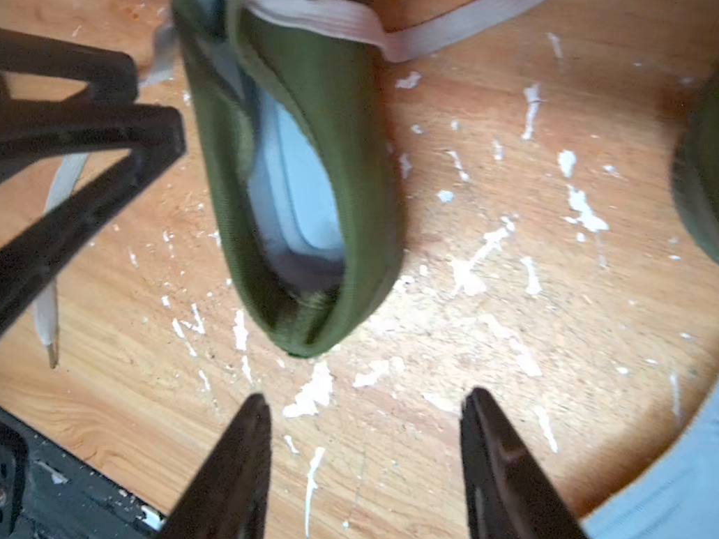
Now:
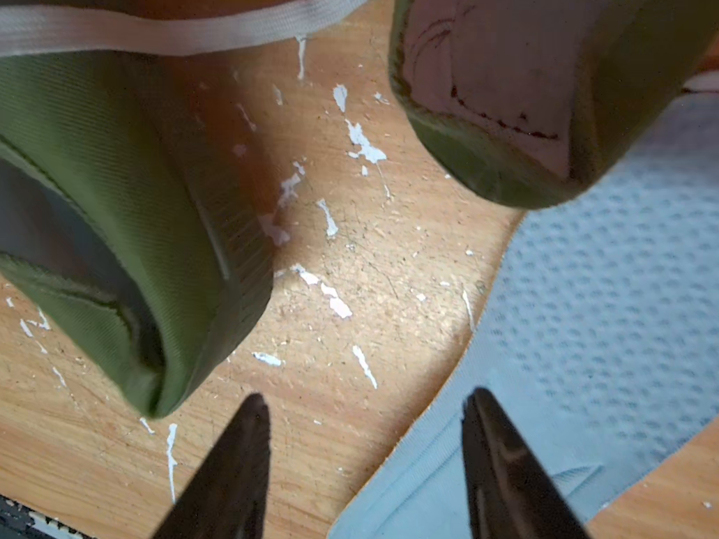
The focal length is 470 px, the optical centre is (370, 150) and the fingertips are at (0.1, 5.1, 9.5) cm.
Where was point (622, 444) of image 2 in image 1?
out of view
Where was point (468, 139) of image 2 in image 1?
out of view
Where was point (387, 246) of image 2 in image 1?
[593, 314]
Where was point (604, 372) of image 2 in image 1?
out of view
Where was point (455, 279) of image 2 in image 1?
[664, 359]
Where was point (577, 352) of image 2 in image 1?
out of view
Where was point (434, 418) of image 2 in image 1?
[632, 496]
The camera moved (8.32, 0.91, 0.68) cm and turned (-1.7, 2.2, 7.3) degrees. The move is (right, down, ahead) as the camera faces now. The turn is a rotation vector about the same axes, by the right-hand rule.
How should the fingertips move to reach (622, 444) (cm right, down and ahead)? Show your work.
Match in image 1: out of view, so can't triangulate
Depth ≈ 16.6 cm
Right of the camera ≈ 8.9 cm
Down from the camera ≈ 9.7 cm
Offset = (right, down, depth) - fingertips = (8.9, 9.7, 16.6) - (0.1, 5.1, 9.5) = (8.8, 4.6, 7.1) cm
Between the fingers? no
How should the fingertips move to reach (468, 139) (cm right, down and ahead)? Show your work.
Match in image 1: out of view, so can't triangulate
Depth ≈ 10.7 cm
Right of the camera = (x - centre x) · depth / focal length = (468 - 370) · 10.7 / 470 = 2.2 cm
Down from the camera = (y - centre y) · depth / focal length = (139 - 150) · 10.7 / 470 = -0.3 cm
Offset = (right, down, depth) - fingertips = (2.2, -0.3, 10.7) - (0.1, 5.1, 9.5) = (2.1, -5.4, 1.2) cm
Between the fingers? no
